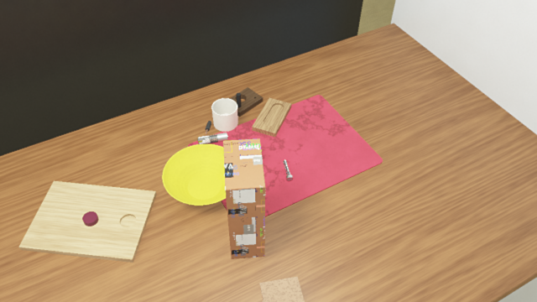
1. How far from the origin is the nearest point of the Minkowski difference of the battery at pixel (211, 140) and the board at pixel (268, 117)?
2.4in.
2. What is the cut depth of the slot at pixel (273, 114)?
0.2in.
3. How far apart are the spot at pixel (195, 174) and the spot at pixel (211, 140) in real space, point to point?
3.7in.
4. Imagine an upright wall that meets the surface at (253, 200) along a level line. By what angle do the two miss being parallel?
0°.
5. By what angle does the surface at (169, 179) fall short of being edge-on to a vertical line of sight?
43°.
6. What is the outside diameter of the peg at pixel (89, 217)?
1.1in.
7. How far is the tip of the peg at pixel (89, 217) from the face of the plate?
0.4in.
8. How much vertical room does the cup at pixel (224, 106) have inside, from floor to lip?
1.8in.
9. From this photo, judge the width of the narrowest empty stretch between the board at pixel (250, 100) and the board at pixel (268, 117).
0.6in.
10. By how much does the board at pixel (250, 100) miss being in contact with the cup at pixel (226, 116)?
0.4in.
